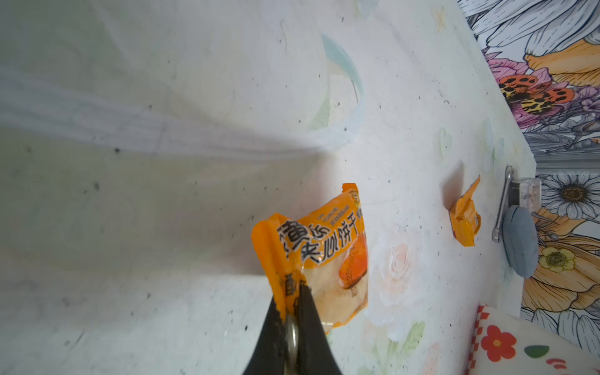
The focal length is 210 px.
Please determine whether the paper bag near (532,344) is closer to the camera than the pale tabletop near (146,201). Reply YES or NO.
NO
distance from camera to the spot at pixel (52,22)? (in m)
0.082
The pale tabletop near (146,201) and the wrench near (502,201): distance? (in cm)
55.5
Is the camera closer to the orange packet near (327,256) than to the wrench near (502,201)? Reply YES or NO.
YES
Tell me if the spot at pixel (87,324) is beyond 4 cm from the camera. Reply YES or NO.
YES
